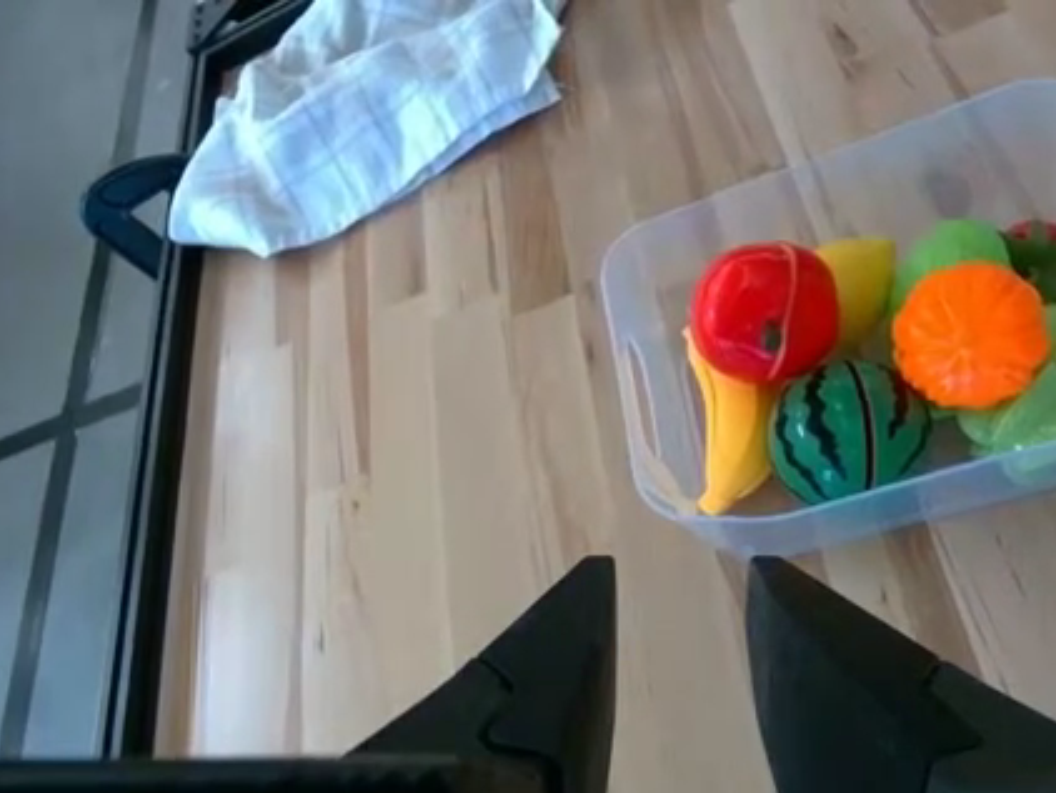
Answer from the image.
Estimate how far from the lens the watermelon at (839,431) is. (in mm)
306 mm
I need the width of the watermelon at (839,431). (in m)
0.060 m
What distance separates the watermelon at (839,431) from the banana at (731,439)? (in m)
0.049 m
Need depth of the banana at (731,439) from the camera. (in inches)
13.3 in
